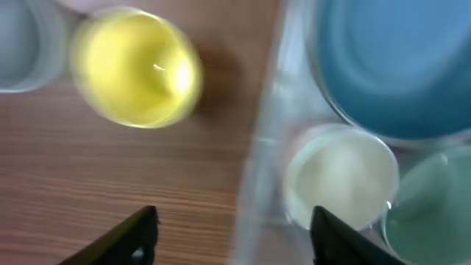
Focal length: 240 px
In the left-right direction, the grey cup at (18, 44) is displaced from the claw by 21.2 cm to the left.
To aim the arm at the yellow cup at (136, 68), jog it 9.1 cm to the left and 2.9 cm up.
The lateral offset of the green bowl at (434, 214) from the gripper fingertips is 21.8 cm to the right.
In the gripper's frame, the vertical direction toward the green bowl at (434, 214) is down.
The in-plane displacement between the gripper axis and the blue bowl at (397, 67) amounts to 16.4 cm to the right and 2.6 cm up.
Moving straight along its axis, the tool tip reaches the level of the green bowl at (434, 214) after 12.3 cm.
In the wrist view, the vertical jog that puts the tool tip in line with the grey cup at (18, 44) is 4.8 cm up.
